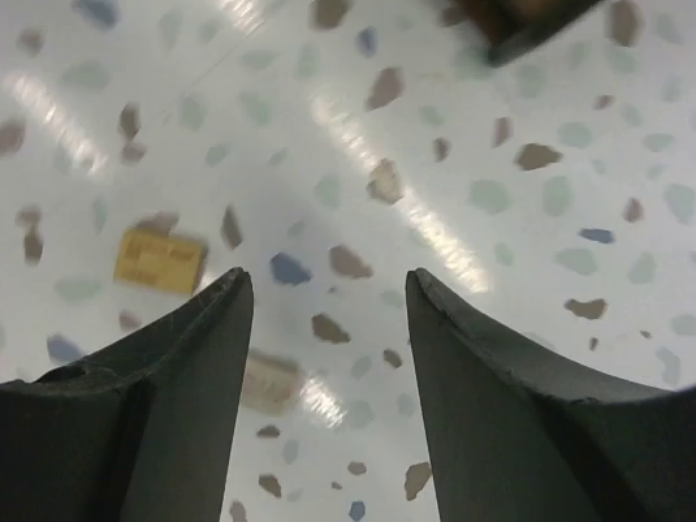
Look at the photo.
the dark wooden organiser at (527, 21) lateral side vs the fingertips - Right
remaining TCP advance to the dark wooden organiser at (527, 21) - 8.8 cm
